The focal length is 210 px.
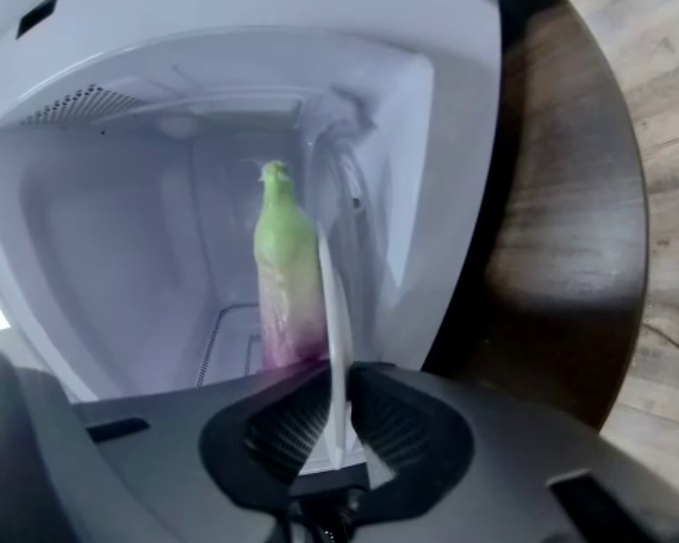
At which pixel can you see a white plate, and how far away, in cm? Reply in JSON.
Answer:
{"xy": [332, 322], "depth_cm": 10.0}

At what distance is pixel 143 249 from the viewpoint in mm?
173

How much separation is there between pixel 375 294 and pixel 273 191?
0.071 metres

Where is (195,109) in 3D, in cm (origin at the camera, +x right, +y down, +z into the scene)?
(-8.6, -9.4, 9.0)

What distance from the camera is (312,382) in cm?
8.5

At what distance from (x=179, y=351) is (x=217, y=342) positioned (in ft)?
0.257

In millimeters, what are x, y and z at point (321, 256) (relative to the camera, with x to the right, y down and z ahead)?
(-9, -7, 103)

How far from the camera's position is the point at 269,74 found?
0.062 meters

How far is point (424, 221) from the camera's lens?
6.7cm

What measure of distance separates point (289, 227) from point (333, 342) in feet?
0.194

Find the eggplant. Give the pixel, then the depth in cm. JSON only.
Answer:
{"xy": [287, 272], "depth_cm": 10.0}

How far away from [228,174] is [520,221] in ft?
1.058

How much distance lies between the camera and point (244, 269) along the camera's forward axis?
338mm

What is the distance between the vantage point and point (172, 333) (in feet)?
0.678

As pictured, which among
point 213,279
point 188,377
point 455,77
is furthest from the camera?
point 213,279

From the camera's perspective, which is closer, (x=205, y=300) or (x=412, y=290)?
(x=412, y=290)

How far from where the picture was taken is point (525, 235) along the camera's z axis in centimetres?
6.7

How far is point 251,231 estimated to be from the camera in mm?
314

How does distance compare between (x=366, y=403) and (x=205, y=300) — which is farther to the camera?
(x=205, y=300)
